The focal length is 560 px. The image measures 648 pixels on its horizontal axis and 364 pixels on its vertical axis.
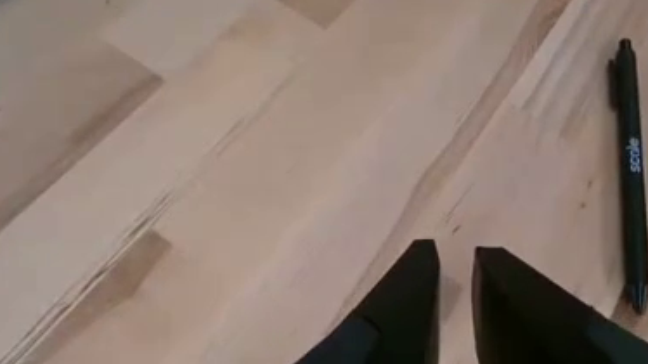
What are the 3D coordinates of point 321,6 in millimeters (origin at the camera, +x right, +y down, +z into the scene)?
(-1, -90, 289)

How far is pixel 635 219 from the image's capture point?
0.759 feet

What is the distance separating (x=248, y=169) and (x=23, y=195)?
8.8 cm

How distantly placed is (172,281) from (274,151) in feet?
0.222

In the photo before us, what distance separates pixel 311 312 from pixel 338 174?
61 mm

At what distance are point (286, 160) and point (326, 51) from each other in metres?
0.063

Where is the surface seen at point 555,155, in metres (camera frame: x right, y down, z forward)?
(0.108, -0.012, 0.251)

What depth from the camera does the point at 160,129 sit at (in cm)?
25.7

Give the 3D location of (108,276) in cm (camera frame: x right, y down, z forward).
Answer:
(-8.1, 3.6, 22.9)

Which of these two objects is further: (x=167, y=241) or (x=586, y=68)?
(x=586, y=68)

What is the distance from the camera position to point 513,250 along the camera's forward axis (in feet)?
0.760

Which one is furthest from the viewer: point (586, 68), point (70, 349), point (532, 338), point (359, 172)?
point (586, 68)

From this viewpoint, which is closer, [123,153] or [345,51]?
[123,153]

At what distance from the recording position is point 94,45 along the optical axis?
10.87 inches

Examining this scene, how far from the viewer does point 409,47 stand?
27.8 centimetres

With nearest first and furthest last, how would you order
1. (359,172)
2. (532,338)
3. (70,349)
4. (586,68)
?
1. (532,338)
2. (70,349)
3. (359,172)
4. (586,68)

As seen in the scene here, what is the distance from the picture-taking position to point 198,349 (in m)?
0.216

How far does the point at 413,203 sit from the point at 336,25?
0.338 ft

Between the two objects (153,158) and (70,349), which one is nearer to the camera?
(70,349)

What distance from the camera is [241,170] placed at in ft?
0.815

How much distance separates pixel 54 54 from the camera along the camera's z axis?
10.78 inches

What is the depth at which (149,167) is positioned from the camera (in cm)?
24.9

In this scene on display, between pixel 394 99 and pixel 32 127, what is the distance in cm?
15.6
